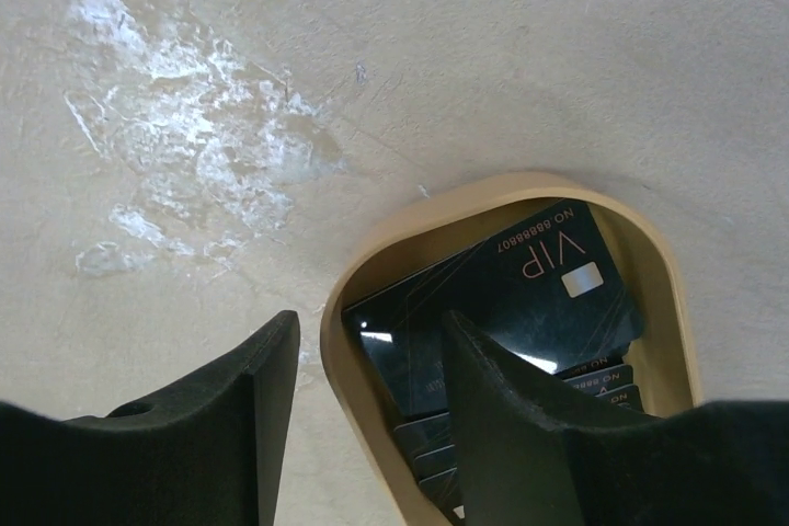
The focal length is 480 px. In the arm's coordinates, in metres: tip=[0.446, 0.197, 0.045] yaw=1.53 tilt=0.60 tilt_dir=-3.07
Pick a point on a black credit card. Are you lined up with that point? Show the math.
Black credit card: pixel (608, 378)
Going straight down, the gripper lands at: (369, 318)
Offset right in the picture ≈ 0.080 m
Offset up in the picture ≈ -0.022 m
Picture right, in the arm's axes = (cos(yaw), sin(yaw)) = (cos(1.53), sin(1.53)) = (0.041, 0.999)
Picture up, in the arm's axes = (-sin(yaw), cos(yaw)) = (-0.999, 0.041)
Move = offset right × picture right + offset up × picture up = 0.080 × (0.041, 0.999) + (-0.022) × (-0.999, 0.041) = (0.025, 0.079) m
New position = tip + move = (0.446, 0.197) + (0.025, 0.079) = (0.471, 0.276) m
Length of the move = √(0.025² + 0.079²) = 0.083 m
Lined up (within 0.02 m)? 0.083 ≥ 0.02, so no
